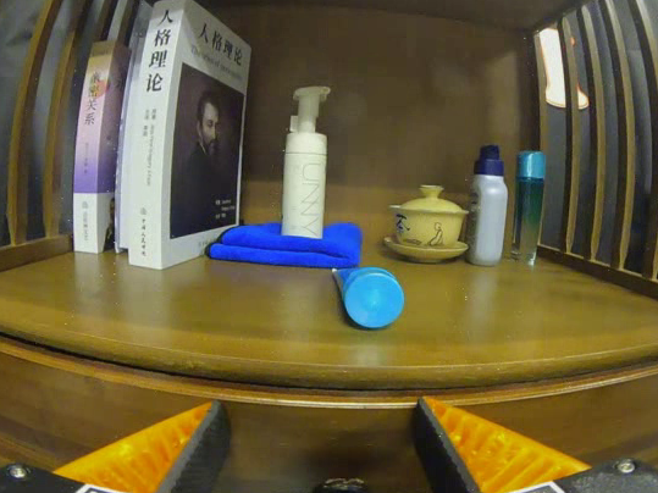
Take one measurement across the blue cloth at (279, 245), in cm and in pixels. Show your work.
Real size: about 14.0 cm
Edges: (210, 245), (360, 245)
Apparent size = 360 - 210 = 150 px
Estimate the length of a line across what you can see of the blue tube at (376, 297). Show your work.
Real size: about 3.2 cm
Edges: (342, 300), (403, 295)
Apparent size = sqrt((403 - 342)^2 + (300 - 295)^2) = 61 px
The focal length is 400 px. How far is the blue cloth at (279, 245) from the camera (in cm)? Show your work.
Depth = focal length * real size / apparent size = 400 * 14.0 / 150 = 37.3 cm
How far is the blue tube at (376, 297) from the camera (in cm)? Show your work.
Depth = focal length * real size / apparent size = 400 * 3.2 / 61 = 21.0 cm
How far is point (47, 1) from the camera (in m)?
0.224
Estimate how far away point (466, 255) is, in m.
0.410
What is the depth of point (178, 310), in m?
0.217
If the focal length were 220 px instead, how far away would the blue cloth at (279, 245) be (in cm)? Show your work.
Depth = focal length * real size / apparent size = 220 * 14.0 / 150 = 20.5 cm
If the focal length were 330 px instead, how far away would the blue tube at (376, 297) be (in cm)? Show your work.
Depth = focal length * real size / apparent size = 330 * 3.2 / 61 = 17.3 cm
